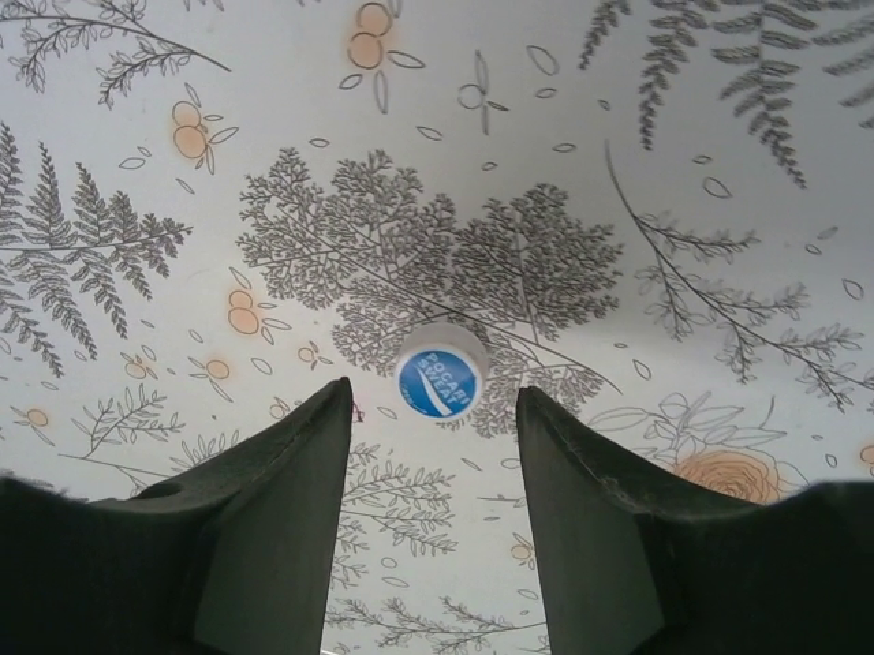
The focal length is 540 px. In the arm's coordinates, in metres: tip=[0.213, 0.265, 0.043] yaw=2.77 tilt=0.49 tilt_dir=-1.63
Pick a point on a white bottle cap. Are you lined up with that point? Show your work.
White bottle cap: at (441, 371)
Where the gripper would land: (444, 364)
Gap right in the image ≈ -0.001 m
Gap up in the image ≈ -0.003 m
Image right, in the arm's axes = (cos(yaw), sin(yaw)) = (cos(2.77), sin(2.77)) = (-0.932, 0.363)
Image up, in the arm's axes = (-sin(yaw), cos(yaw)) = (-0.363, -0.932)
Move = gap right × image right + gap up × image up = -0.001 × (-0.932, 0.363) + (-0.003) × (-0.363, -0.932) = (0.002, 0.002) m
Goal = tip + move = (0.213, 0.265) + (0.002, 0.002) = (0.215, 0.267) m
Length of the move = √(0.002² + 0.002²) = 0.003 m
Lined up (within 0.02 m)? 0.003 < 0.02, so yes
